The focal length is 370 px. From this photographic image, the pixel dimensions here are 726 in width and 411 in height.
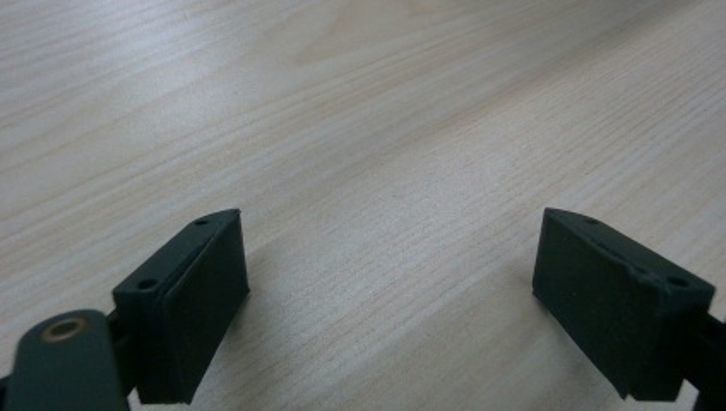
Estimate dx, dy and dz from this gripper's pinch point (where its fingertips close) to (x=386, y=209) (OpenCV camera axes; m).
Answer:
(-0.002, -0.006, 0.007)

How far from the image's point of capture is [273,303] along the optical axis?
0.105 meters

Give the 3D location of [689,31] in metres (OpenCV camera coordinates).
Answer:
(0.147, -0.079, 0.167)

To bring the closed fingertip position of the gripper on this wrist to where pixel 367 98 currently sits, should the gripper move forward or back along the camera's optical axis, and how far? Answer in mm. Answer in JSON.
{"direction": "forward", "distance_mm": 30}

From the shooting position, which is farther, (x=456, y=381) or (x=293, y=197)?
(x=293, y=197)

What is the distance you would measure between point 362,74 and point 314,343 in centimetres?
10.3

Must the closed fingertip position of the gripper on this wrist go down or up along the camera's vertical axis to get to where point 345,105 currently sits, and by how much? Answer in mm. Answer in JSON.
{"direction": "up", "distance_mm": 46}

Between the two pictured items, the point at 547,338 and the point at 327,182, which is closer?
the point at 547,338

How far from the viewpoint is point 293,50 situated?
0.511ft

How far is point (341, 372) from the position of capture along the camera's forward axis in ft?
0.318

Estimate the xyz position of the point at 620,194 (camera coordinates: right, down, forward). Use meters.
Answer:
(0.087, -0.004, 0.125)

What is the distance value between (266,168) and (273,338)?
5.6cm

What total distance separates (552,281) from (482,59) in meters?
0.106

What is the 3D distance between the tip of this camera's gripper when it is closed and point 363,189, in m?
0.019

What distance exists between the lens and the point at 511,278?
0.110 m

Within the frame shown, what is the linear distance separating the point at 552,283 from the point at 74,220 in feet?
0.457

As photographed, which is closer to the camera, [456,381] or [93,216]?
[456,381]

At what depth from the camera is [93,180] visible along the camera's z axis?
0.123m

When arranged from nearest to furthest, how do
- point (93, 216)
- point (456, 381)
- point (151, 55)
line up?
point (456, 381), point (93, 216), point (151, 55)

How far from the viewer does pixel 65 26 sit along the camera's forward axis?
160 mm

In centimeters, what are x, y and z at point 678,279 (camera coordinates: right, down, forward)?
(5.2, 1.2, 6.0)

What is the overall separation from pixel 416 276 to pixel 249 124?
0.081 metres

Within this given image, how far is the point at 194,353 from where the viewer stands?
0.068 meters

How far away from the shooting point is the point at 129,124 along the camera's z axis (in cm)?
13.5

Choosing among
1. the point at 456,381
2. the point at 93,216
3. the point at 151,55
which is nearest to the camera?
the point at 456,381

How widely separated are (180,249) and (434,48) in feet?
0.433

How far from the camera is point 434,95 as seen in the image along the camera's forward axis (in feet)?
0.477
